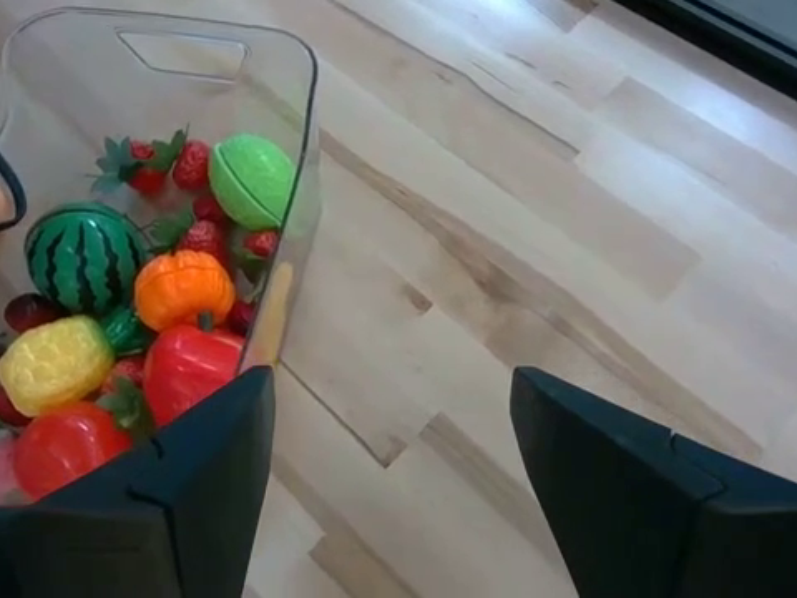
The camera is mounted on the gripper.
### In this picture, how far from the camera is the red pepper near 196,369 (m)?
0.255 m

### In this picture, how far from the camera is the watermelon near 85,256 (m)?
0.282 m

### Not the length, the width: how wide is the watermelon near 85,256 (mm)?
59 mm

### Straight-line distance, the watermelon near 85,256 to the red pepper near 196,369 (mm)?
90 mm

